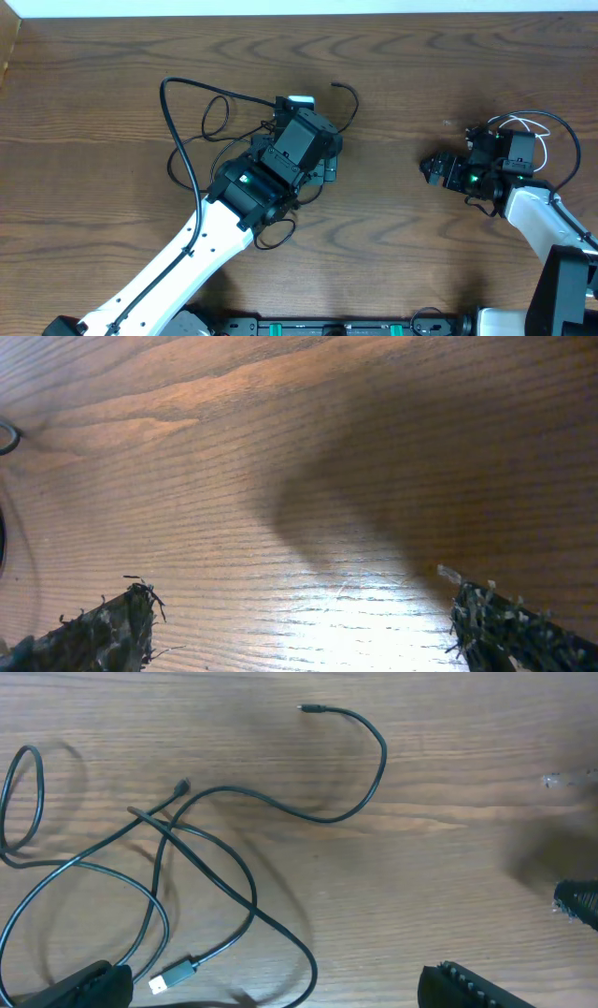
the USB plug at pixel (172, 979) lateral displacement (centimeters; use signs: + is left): +9.0
